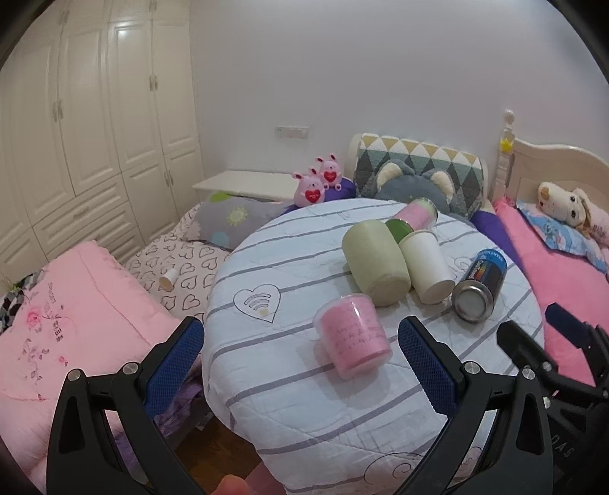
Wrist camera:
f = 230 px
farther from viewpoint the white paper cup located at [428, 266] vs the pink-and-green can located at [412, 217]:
The pink-and-green can
